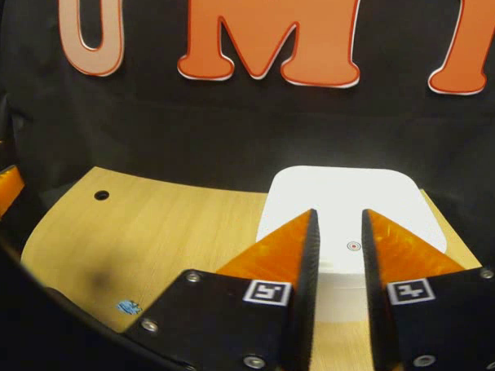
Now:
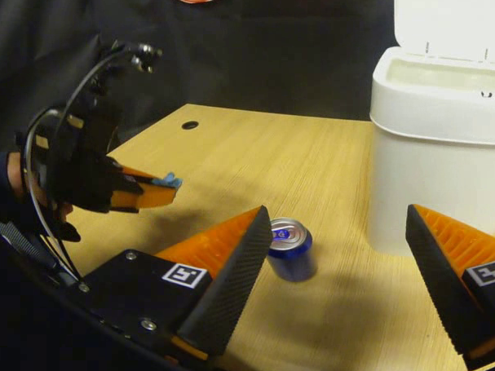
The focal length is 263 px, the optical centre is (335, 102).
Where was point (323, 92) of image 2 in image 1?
[221, 171]
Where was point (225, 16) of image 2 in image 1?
[119, 94]
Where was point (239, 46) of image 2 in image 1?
[135, 124]
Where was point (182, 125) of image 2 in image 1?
[94, 195]
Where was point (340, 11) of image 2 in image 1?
[234, 102]
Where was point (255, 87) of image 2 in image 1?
[156, 162]
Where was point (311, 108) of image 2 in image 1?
[212, 183]
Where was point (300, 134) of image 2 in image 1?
[204, 214]
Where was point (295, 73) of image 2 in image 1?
[192, 154]
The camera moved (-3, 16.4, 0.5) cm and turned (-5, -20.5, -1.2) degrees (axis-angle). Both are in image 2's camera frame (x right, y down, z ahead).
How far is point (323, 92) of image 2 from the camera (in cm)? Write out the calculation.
In image 1: (221, 171)
Lens distortion: too large to triangulate
Estimated depth ≈ 65.9 cm
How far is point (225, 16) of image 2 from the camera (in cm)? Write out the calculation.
In image 1: (119, 94)
Lens distortion: too large to triangulate
Estimated depth ≈ 57.9 cm
